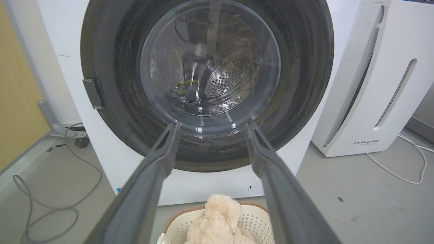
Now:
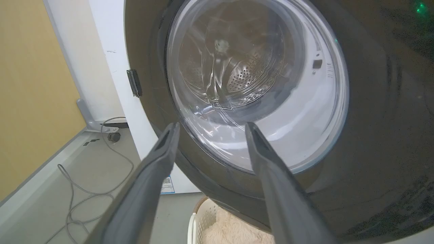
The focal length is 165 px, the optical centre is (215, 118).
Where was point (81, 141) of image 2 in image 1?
[44, 147]
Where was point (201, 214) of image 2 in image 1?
[171, 232]
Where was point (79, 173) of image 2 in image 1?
[40, 184]
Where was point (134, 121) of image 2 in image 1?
[94, 132]
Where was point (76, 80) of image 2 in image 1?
[38, 79]
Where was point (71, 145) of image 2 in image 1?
[31, 152]
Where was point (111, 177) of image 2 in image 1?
[76, 189]
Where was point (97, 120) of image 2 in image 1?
[63, 123]
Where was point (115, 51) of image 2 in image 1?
[69, 55]
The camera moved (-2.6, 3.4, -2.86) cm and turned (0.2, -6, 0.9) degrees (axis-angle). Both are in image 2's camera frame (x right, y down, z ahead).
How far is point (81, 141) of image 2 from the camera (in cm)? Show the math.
Same point in image 1: (44, 147)
Lens distortion: too large to triangulate
Estimated depth ≈ 97.0 cm
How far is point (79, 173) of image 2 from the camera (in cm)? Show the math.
Same point in image 1: (40, 184)
Lens distortion: too large to triangulate
Estimated depth ≈ 78.3 cm
